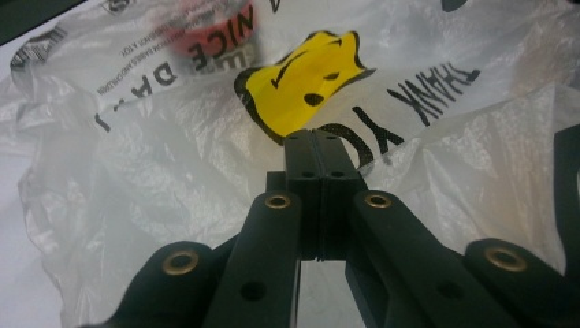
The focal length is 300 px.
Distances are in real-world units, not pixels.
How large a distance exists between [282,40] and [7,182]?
275 millimetres

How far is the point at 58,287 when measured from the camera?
16.2 centimetres

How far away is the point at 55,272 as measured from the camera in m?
0.167

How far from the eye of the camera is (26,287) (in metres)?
0.164

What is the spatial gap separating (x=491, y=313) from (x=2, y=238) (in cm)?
25.6

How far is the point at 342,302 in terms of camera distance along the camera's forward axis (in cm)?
14.0

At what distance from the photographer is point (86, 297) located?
0.159 meters

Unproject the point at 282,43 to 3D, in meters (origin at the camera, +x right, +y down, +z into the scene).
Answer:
(-0.009, -0.136, 0.331)

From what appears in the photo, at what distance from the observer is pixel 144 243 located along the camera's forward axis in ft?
0.579

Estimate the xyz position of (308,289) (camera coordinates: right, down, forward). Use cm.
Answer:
(0.9, 6.1, 14.4)

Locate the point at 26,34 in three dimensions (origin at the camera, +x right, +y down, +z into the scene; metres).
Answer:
(-0.327, -0.161, 0.366)

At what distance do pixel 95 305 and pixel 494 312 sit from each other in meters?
0.183

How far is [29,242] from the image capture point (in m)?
0.182

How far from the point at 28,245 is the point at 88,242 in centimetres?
4.1

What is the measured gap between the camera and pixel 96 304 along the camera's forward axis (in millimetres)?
157

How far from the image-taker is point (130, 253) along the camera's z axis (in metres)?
0.174
